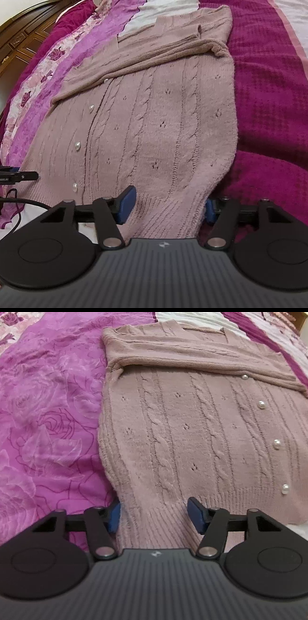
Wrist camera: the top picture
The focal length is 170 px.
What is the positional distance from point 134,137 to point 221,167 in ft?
0.381

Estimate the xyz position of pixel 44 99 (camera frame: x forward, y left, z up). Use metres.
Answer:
(0.576, 0.436, 0.210)

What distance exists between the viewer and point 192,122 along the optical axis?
180 mm

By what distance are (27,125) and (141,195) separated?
2.005ft

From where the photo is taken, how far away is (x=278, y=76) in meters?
0.150

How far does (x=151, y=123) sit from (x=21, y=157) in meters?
0.450

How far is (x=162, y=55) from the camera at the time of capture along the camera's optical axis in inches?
9.78

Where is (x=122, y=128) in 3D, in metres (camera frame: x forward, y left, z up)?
(0.230, 0.041, 0.033)

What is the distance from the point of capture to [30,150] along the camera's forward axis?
380 mm

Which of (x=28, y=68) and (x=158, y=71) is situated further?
(x=28, y=68)

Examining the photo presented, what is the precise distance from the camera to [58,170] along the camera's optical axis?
0.930 feet

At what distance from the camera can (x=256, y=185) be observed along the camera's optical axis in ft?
0.379

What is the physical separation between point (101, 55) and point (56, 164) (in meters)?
0.354

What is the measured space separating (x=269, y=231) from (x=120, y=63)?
33.2 centimetres

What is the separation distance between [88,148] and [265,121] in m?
0.230

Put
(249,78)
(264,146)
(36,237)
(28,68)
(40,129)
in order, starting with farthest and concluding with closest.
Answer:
(28,68) > (40,129) > (249,78) > (264,146) > (36,237)

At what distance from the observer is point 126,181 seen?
19.8 centimetres

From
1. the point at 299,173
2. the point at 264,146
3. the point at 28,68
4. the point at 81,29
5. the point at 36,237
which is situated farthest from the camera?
the point at 81,29

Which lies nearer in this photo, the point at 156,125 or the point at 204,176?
the point at 204,176

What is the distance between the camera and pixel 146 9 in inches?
20.72

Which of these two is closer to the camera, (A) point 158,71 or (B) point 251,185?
(B) point 251,185

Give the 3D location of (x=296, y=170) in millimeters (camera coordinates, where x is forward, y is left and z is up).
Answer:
(108, -113, -15)

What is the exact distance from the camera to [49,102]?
18.76 inches
